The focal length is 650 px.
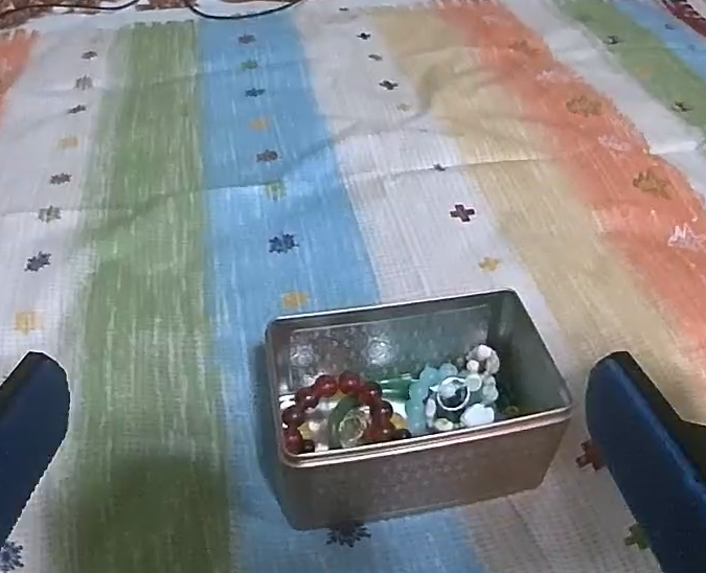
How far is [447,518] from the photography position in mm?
319

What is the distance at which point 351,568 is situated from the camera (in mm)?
298

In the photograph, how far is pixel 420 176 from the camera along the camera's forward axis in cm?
53.2

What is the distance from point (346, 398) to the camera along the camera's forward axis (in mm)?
363

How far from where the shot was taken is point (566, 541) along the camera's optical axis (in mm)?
301

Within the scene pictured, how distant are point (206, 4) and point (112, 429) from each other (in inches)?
25.67

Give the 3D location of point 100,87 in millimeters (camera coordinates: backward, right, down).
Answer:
(-634, -274, -210)

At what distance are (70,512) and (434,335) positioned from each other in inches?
8.95

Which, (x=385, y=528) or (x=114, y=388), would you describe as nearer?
(x=385, y=528)

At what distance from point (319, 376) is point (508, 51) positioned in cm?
51.7

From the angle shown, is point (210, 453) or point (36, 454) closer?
point (36, 454)

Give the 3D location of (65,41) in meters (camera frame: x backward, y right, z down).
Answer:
(-0.711, -0.365, -0.300)

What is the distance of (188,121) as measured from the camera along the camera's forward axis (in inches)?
23.29

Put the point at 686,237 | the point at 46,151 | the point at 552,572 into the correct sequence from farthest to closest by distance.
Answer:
the point at 46,151, the point at 686,237, the point at 552,572

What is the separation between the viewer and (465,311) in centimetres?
36.4

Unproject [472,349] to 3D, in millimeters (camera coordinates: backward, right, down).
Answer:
(-384, 72, 39)

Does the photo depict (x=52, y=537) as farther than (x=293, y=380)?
No

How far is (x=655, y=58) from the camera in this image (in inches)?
28.71

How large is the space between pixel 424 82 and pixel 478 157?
5.88 inches

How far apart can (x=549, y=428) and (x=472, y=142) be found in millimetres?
336

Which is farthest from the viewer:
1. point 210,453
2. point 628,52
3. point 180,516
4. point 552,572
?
point 628,52

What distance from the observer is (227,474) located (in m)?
0.34

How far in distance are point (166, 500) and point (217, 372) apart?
0.09 metres
